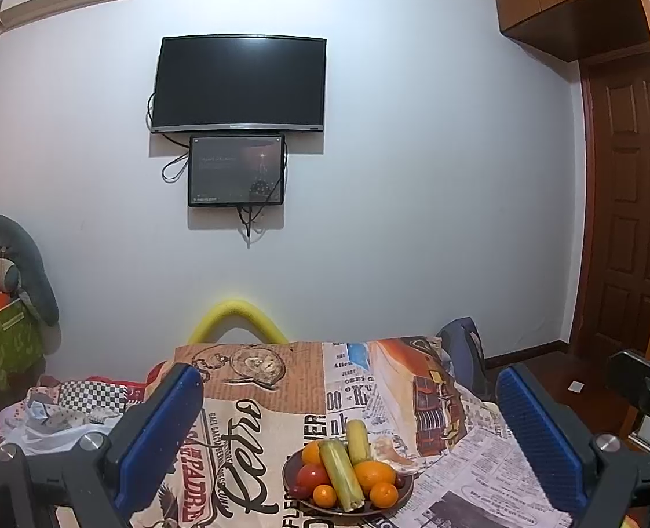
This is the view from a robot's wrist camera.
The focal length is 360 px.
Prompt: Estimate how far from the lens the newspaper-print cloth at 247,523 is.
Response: ~0.38 m

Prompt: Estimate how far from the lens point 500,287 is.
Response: ~1.86 m

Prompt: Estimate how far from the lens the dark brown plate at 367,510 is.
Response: ~0.39 m

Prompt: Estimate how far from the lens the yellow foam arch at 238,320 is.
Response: ~1.53 m

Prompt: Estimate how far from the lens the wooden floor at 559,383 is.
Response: ~1.67 m

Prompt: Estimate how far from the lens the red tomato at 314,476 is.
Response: ~0.42 m

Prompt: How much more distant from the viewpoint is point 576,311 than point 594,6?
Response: ~0.95 m

